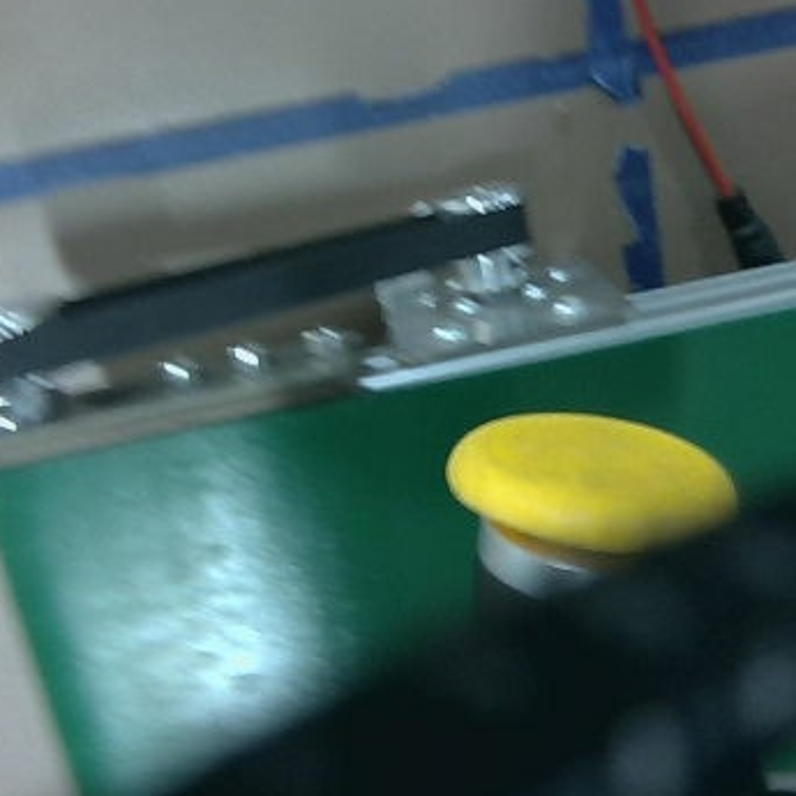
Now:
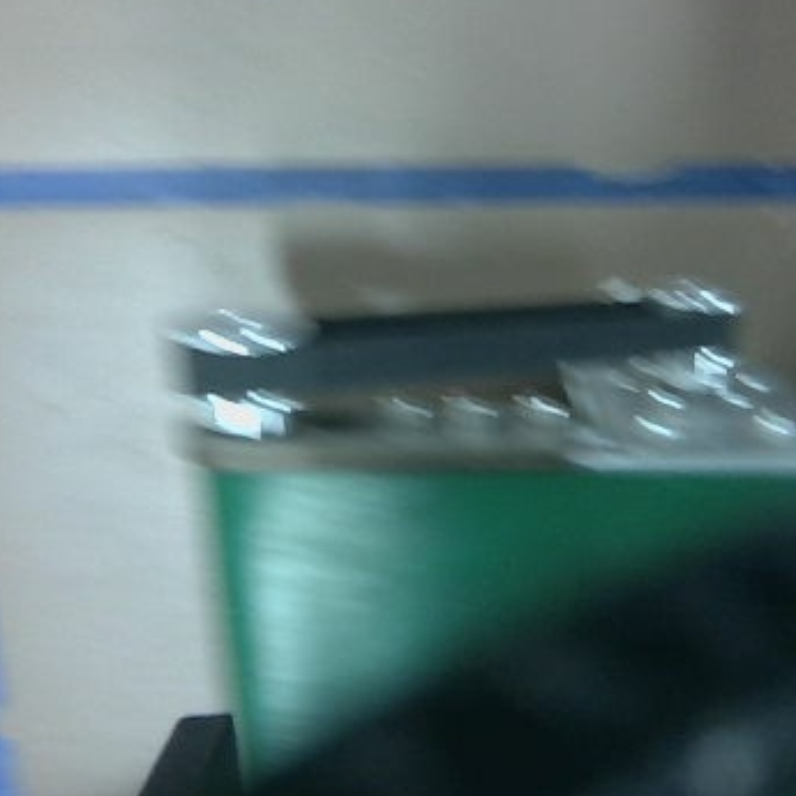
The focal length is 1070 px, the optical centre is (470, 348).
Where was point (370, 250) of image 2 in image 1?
[151, 221]
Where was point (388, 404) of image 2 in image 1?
[168, 366]
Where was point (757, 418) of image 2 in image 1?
[559, 306]
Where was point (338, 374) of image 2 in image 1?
[103, 345]
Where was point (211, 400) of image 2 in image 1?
out of view
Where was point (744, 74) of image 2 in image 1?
out of view
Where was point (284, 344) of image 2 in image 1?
[24, 326]
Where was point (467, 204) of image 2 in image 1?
[241, 154]
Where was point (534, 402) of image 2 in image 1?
[324, 334]
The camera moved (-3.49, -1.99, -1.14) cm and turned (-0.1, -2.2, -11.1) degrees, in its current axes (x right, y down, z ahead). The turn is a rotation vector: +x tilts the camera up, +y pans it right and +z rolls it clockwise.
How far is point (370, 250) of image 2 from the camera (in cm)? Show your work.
In image 1: (151, 221)
Lens distortion: small
Corrected for the turn = (151, 221) rotated by (0.1, 2.2, 11.1) degrees = (225, 166)
Parallax in x = 225 − 370 = -145 px
Pixels from centre = 225 − 470 = -245 px
Depth = (focal length × move right − pixels from centre × move ahead) ÷ parallax = (1070 × (-3.49) − (-245) × (-1.14)) ÷ (-145) = (-3734.3 − 279.3) ÷ (-145) = -4013.6 ÷ (-145) = 27.7 cm
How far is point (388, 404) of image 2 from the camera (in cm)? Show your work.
In image 1: (168, 366)
Lens distortion: small
Corrected for the turn = (168, 366) rotated by (0.1, 2.2, 11.1) degrees = (214, 310)
Parallax in x = 214 − 388 = -174 px
Pixels from centre = 214 − 470 = -256 px
Depth = (focal length × move right − pixels from centre × move ahead) ÷ parallax = (1070 × (-3.49) − (-256) × (-1.14)) ÷ (-174) = (-3734.3 − 291.84) ÷ (-174) = -4026.14 ÷ (-174) = 23.1 cm
